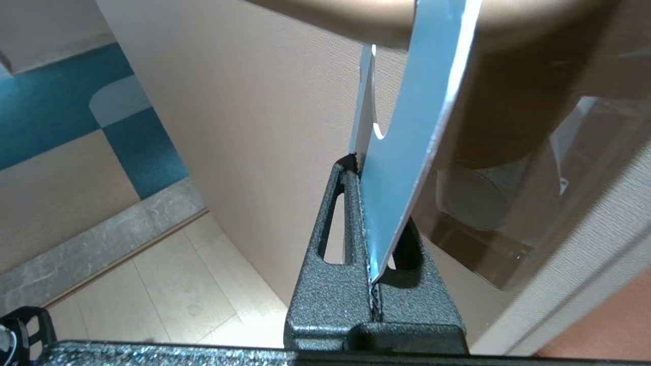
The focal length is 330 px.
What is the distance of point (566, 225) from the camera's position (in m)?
0.14

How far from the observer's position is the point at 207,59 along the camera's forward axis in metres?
0.37

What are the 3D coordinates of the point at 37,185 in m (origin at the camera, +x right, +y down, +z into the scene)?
(-1.397, 0.012, 1.574)

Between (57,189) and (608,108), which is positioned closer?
(608,108)

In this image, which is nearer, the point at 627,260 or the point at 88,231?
the point at 627,260

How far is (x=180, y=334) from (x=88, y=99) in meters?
1.85

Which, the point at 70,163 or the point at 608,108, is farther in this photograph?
the point at 70,163

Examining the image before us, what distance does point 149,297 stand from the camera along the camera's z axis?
112.9cm

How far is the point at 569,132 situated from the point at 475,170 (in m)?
0.04

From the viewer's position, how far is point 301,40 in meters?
0.21

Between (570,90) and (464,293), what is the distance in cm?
17.1

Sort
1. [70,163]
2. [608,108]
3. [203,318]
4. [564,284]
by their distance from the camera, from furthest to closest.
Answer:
[70,163] → [203,318] → [564,284] → [608,108]

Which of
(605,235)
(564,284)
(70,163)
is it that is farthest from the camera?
(70,163)

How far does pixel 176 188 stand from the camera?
4.766 feet

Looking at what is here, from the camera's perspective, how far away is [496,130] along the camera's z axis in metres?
0.13

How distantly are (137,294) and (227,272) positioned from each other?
315mm

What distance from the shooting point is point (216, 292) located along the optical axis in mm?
1118

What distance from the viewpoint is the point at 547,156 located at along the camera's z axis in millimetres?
117

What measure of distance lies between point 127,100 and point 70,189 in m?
0.76

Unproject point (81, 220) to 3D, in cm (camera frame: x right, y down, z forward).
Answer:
(-104.9, 15.9, 139.5)

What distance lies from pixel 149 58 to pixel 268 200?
367 mm

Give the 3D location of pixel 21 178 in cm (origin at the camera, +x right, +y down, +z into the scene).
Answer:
(-151.6, -2.3, 162.1)

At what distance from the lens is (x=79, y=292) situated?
1.16 meters
